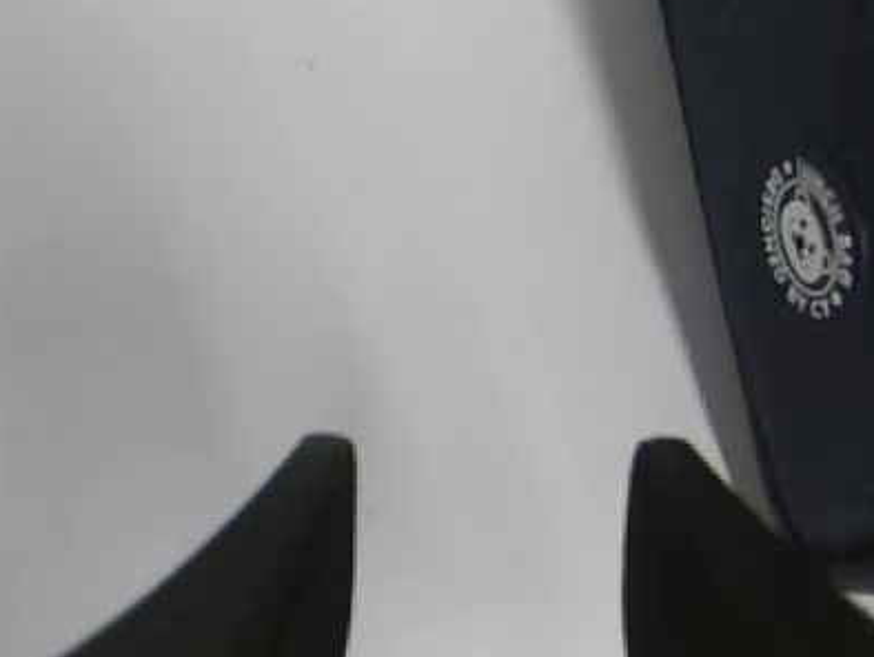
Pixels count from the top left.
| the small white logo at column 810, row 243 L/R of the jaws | right |
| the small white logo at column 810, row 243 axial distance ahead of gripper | 11.9 cm |
